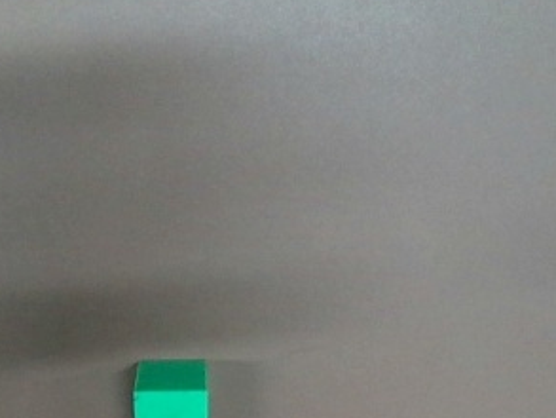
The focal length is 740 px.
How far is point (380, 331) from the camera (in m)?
0.38
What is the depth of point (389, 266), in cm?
36.2
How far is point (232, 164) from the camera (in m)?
0.34
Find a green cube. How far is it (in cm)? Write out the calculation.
Location: (173, 386)
Edges: (133, 407), (207, 407)
Apparent span = 207 - 133 = 74 px
Physical span ≈ 3.5 cm
Distance from the camera = focal length · physical span / apparent span = 740 · 3.5 / 74 = 35.0 cm
